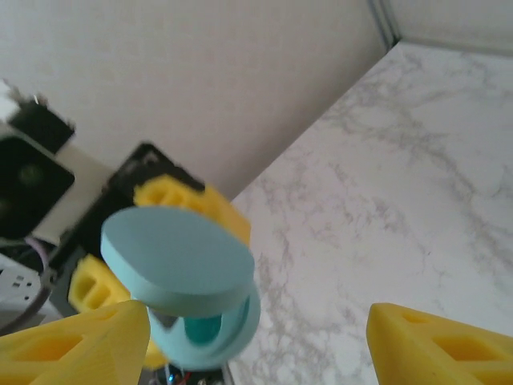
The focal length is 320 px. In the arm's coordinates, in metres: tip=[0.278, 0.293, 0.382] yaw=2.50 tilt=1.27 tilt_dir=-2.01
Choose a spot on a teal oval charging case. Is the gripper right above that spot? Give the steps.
Teal oval charging case: pixel (179, 264)
Going straight down, the gripper lands at: (257, 315)
Error right in the picture ≈ -0.013 m
Error up in the picture ≈ 0.010 m
Picture right, in the arm's axes = (cos(yaw), sin(yaw)) = (cos(2.50), sin(2.50)) = (-0.801, 0.598)
Picture up, in the arm's axes = (-sin(yaw), cos(yaw)) = (-0.598, -0.801)
Move = error right · picture right + error up · picture up = -0.013 · (-0.801, 0.598) + 0.010 · (-0.598, -0.801) = (0.004, -0.016) m
New position = tip + move = (0.278, 0.293) + (0.004, -0.016) = (0.282, 0.277) m
Length of the move = √(0.004² + (-0.016)²) = 0.016 m
Lined up (within 0.02 m)? 0.016 < 0.02, so yes
